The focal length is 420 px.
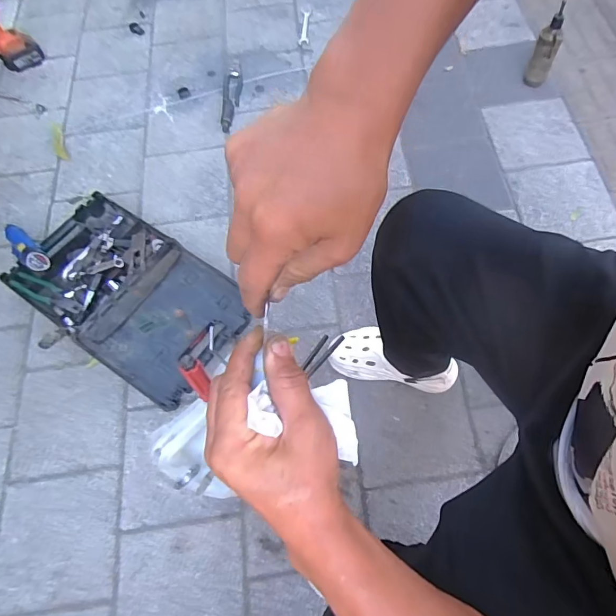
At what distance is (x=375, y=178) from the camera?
25.4 cm

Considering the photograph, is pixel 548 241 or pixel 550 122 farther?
pixel 550 122

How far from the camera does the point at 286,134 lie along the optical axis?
0.26m

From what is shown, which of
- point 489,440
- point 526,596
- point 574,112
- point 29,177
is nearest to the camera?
point 526,596

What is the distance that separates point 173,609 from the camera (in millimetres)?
778

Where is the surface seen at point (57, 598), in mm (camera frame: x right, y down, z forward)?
(-480, 564, 824)

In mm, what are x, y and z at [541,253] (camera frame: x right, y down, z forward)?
(259, -60, 438)

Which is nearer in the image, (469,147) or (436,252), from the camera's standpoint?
(436,252)

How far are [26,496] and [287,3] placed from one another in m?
1.62

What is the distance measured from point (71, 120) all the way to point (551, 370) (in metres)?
1.50

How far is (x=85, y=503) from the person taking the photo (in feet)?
2.91

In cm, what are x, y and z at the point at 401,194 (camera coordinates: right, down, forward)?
(26.2, -30.7, 114.2)

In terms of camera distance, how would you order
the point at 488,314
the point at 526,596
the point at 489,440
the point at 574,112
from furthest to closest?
the point at 574,112 > the point at 489,440 > the point at 488,314 > the point at 526,596

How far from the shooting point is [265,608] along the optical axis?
767 mm

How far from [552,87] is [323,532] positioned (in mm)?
1428

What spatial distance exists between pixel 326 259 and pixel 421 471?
700 millimetres

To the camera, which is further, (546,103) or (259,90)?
(259,90)

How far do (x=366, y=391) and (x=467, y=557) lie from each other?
0.56 m

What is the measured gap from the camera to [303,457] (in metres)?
0.27

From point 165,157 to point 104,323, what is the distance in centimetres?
55.5

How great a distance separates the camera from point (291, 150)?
0.26m

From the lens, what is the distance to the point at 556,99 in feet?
3.90

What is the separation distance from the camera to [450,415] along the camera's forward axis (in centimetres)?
85.6
